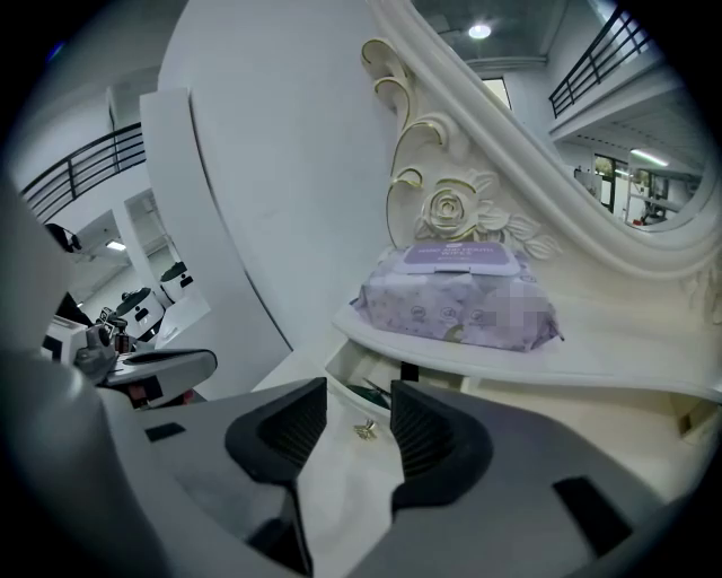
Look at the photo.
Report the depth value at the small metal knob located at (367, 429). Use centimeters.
roughly 13.1 cm
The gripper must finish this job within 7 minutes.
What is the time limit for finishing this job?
7 minutes
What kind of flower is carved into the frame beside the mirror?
A rose
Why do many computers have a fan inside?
The fan moves air to carry heat away from parts such as the processor.
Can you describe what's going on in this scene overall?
A gripper with black ridged jaws is reaching toward an ornate white dressing table with a mirror. A purple pack sits on the tabletop above an open compartment. Behind it is a bright indoor space with a railed upper level and some equipment on the left.
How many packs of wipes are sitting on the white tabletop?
One
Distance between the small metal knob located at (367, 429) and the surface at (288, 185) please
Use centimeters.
roughly 45.3 cm
